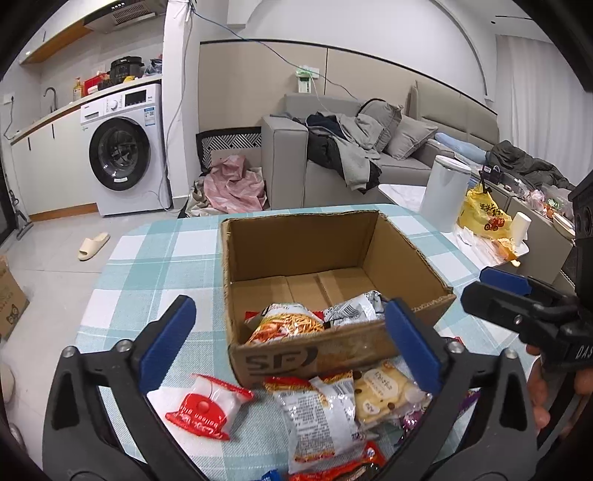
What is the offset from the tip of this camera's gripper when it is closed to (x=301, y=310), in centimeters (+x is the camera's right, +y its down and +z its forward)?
(1.3, 5.5, 11.8)

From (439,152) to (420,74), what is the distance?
1308mm

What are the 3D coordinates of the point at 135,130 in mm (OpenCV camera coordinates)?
(-1167, -769, 1307)

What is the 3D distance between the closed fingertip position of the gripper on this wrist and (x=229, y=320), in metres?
0.085

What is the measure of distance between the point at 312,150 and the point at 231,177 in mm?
965

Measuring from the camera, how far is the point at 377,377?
221 millimetres

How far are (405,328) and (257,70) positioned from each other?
2.440m

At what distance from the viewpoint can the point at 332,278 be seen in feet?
1.293

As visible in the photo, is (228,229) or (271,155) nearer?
(228,229)

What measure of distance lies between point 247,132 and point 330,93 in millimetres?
980

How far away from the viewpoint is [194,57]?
1.470 meters

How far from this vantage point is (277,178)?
5.207 feet

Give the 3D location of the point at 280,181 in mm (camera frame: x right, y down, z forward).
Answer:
(-66, -359, 1605)

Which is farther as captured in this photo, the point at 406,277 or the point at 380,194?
the point at 380,194

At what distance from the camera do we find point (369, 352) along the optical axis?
223mm

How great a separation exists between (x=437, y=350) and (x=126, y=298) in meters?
0.449

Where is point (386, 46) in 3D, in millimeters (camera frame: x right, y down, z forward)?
(1115, -2152, 1816)

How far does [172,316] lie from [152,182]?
1.913m

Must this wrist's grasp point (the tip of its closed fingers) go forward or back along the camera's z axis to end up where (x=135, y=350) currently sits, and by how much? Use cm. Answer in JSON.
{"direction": "back", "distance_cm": 7.1}

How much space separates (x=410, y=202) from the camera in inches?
40.30

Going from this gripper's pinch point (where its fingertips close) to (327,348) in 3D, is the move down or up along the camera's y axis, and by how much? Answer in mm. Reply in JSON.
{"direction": "down", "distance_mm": 73}

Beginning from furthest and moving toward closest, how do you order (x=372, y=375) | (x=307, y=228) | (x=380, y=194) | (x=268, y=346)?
(x=380, y=194) → (x=307, y=228) → (x=372, y=375) → (x=268, y=346)

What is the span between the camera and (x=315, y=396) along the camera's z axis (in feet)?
0.596

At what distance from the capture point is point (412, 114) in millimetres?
2243

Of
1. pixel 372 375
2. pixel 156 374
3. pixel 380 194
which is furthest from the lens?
pixel 380 194

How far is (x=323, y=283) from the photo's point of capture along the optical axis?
1.263 ft
